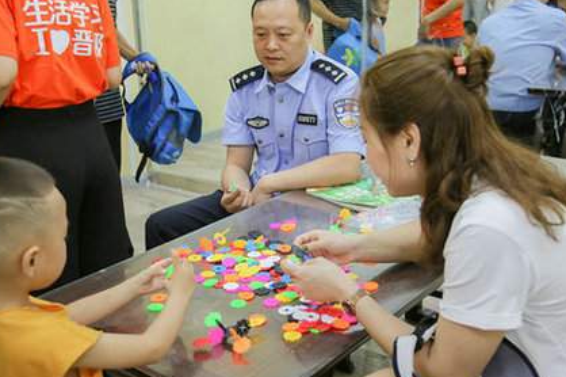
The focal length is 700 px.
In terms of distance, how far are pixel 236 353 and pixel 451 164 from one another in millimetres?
497

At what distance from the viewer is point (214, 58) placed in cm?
461

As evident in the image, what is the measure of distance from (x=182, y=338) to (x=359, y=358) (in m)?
1.34

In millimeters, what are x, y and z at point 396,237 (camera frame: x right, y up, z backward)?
(251, -109, -1559)

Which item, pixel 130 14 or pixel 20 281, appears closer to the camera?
pixel 20 281

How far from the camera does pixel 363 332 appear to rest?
4.25ft

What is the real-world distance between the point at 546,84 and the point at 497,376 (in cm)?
268

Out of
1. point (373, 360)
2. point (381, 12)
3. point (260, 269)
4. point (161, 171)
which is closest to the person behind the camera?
point (260, 269)

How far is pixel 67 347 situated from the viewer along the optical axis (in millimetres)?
1093

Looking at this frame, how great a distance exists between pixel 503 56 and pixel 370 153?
8.56 feet

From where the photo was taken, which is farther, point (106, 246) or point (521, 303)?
point (106, 246)

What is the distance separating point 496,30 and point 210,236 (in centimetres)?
254

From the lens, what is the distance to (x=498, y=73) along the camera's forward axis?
3.68 metres

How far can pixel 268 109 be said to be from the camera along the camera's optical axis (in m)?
2.34

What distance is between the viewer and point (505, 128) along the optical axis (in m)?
3.81

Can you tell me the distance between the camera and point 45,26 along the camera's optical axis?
176 cm

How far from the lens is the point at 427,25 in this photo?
3791 mm

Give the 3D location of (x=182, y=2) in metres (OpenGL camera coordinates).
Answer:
(-0.65, 1.20, -4.54)

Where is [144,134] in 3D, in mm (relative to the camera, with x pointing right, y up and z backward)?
(-548, 211, -2775)

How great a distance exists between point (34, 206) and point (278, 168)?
4.40 ft

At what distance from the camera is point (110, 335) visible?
3.77 feet

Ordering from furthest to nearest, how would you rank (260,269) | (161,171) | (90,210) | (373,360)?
(161,171)
(373,360)
(90,210)
(260,269)

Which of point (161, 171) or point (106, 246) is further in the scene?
point (161, 171)
